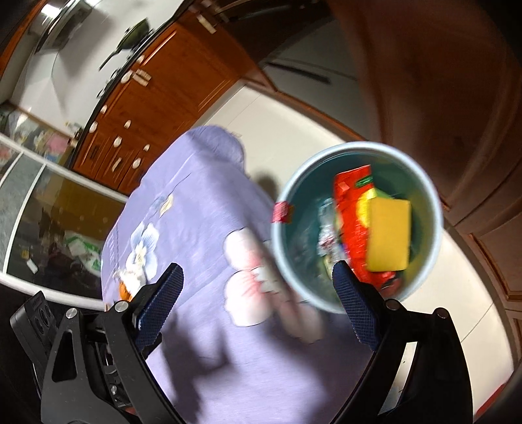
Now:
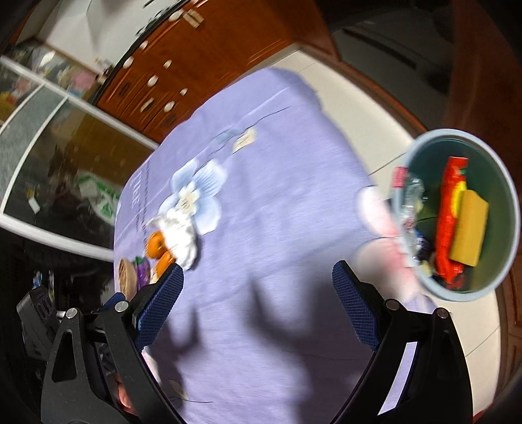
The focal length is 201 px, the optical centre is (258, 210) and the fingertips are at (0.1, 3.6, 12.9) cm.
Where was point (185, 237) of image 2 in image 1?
[137, 283]
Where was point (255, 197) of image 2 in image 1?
[173, 249]
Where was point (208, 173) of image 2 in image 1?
[149, 234]
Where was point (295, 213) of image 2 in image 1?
[192, 258]
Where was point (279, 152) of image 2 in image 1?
[184, 213]
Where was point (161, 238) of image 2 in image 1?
[124, 286]
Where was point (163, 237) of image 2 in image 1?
[124, 285]
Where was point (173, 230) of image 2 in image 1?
[128, 279]
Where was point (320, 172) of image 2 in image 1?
[204, 226]
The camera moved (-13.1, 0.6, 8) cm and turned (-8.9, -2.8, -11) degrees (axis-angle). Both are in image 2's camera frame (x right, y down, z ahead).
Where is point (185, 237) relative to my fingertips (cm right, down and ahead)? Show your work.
Same point in image 1: (137, 283)
Lens distortion: too large to triangulate
Estimated depth ~ 24.4 cm
Right of the camera ~ -9.3 cm
Down from the camera ~ 3.5 cm
From the fingertips = (right, down, depth) - fingertips = (-9.3, 3.5, 24.4) - (0.1, 3.6, 12.9) = (-9.4, -0.1, 11.5) cm
Is that point where the fingertips would close? no
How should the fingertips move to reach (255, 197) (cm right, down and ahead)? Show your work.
Same point in image 1: (173, 249)
Lens distortion: too large to triangulate
Estimated depth ~ 24.6 cm
Right of the camera = (x - centre x) * depth / focal length = (255 - 258) * 24.6 / 201 = -0.4 cm
Down from the camera = (y - centre y) * depth / focal length = (197 - 210) * 24.6 / 201 = -1.6 cm
From the fingertips = (right, down, depth) - fingertips = (-0.4, -1.6, 24.6) - (0.1, 3.6, 12.9) = (-0.5, -5.2, 11.7) cm
Is that point where the fingertips would close? no
